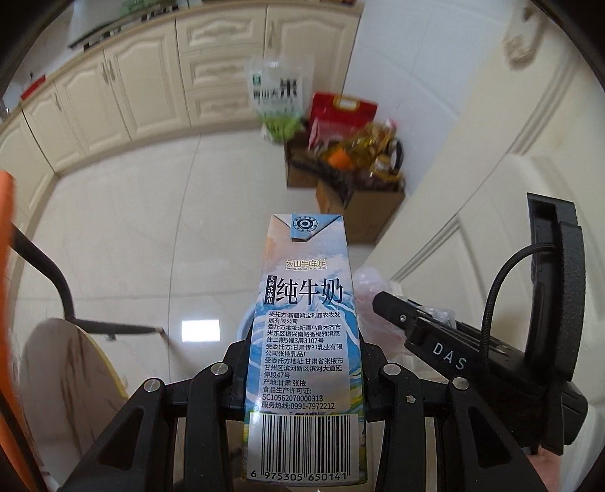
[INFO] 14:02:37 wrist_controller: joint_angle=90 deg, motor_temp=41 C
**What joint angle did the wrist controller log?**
The logged joint angle was 90 degrees.

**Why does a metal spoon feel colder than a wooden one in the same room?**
Metal conducts heat away from your hand faster than wood does, so it feels colder even at the same temperature.

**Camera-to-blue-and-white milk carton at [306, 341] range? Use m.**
0.085

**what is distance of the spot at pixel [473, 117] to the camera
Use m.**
0.284

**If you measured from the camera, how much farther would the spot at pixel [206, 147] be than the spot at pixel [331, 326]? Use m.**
1.049

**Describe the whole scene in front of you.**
My black gripper holds a carton printed with Chinese text in the foreground, over a glossy, light tiled floor. Cream cabinets line the back of the room, and a white bag and cardboard boxes filled with assorted goods sit near the wall. A pale panelled door is on the right, and part of something orange shows at the left edge.

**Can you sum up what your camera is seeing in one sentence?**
A black gripper is holding a milk carton with Chinese text and a barcode, above a pale tiled floor in a kitchen.

